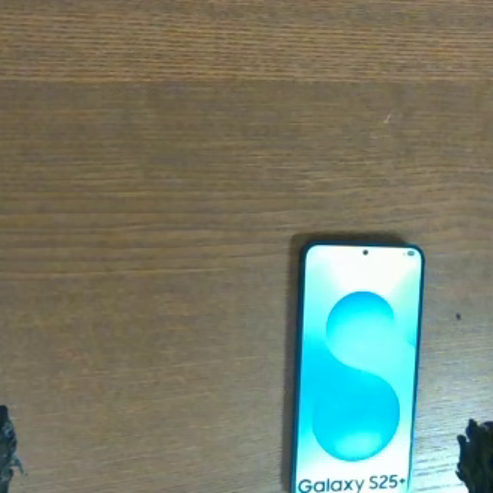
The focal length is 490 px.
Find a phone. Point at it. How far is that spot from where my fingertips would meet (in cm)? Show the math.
Where the fingertips would meet: at (242, 444), depth ~ 9.5 cm
Phone: at (361, 280), depth ~ 28.7 cm
Forward = object depth - fingertip depth = 28.7 - 9.5 = 19.2 cm
Right of the fingertips ~ 6.8 cm
Down from the fingertips ~ -2.9 cm
Straight-line distance = sqrt(forward**2 + right**2 + down**2) = sqrt(19.2**2 + 6.8**2 + (-2.9)**2) = 20.6 cm
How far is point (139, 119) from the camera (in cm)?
26.8
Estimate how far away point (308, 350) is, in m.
0.285
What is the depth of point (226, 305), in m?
0.282
